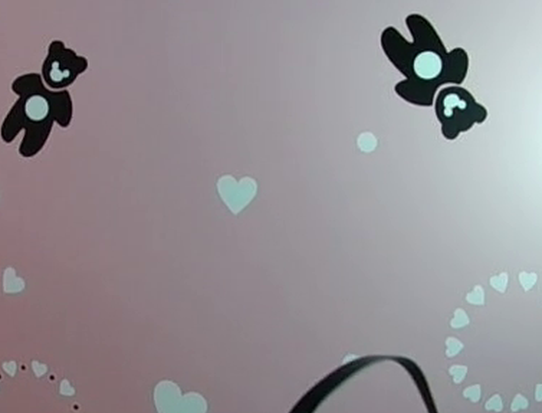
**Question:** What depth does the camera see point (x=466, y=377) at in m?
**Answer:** 0.667 m

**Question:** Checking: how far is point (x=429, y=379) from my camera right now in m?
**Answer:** 0.672 m

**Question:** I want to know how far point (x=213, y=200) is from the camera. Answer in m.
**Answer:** 0.693 m

